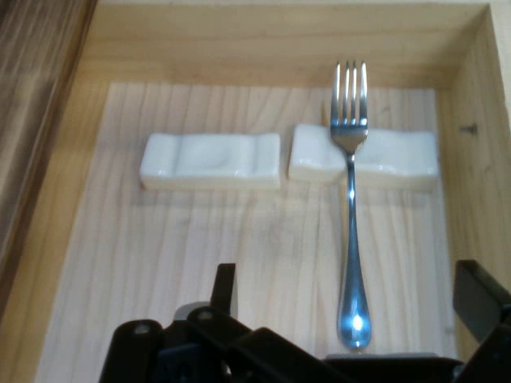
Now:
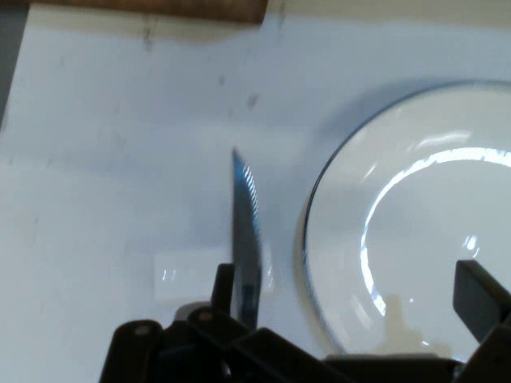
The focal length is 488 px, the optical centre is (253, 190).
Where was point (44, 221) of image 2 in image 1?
out of view
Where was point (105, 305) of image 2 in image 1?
out of view
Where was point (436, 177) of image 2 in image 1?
out of view
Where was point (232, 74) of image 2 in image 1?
out of view
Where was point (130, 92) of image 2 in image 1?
out of view
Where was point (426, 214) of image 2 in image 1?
out of view
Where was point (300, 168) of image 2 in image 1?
out of view
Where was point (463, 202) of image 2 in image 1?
out of view
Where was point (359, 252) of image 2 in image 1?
out of view
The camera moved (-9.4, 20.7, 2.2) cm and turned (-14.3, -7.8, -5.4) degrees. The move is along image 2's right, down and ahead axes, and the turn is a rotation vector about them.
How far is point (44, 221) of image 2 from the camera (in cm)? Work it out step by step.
Match in image 1: out of view, so can't triangulate
Depth ≈ 33.4 cm
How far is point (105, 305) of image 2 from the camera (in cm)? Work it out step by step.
Match in image 1: out of view, so can't triangulate
Depth ≈ 30.9 cm
